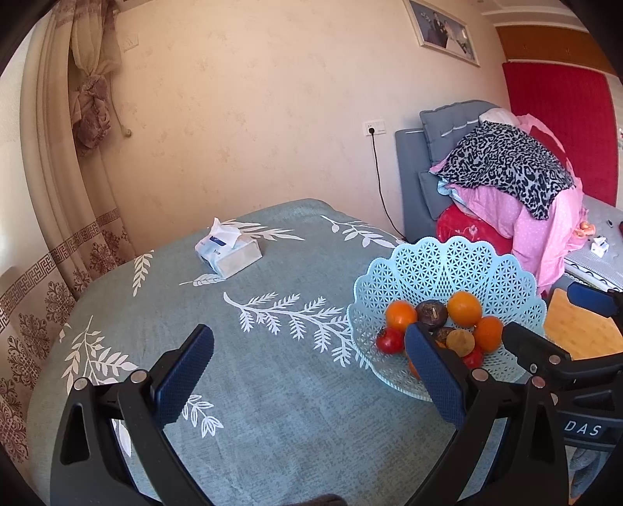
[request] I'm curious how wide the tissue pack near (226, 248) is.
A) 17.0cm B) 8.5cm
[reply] B
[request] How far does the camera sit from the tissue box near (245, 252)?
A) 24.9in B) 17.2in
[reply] B
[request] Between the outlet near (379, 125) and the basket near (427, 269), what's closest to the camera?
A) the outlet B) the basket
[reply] B
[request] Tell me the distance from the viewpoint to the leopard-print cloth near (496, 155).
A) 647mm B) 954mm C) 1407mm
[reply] B
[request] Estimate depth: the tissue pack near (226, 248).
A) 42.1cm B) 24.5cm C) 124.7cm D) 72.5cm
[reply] A
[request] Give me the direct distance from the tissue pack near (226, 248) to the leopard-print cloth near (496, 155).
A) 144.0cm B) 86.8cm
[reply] A
